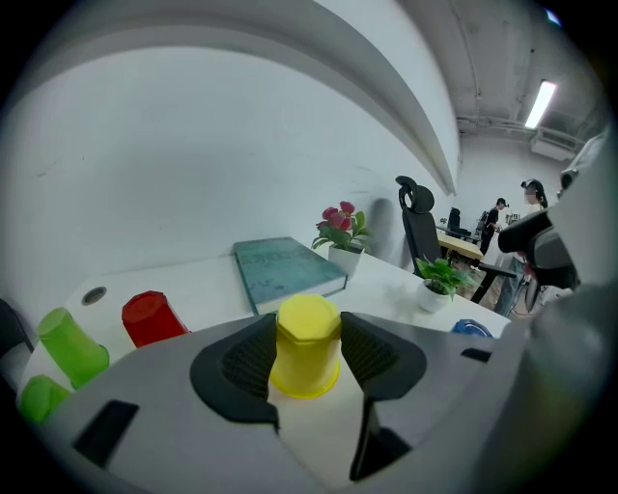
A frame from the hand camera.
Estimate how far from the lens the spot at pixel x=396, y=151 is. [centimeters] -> 68.7
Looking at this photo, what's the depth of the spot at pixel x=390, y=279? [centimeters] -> 31.0
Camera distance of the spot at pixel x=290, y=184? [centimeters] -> 40.6
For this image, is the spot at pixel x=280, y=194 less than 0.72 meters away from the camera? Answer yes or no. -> yes
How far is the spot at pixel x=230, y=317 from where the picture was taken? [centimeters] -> 18.1
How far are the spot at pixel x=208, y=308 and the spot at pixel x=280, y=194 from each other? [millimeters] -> 330
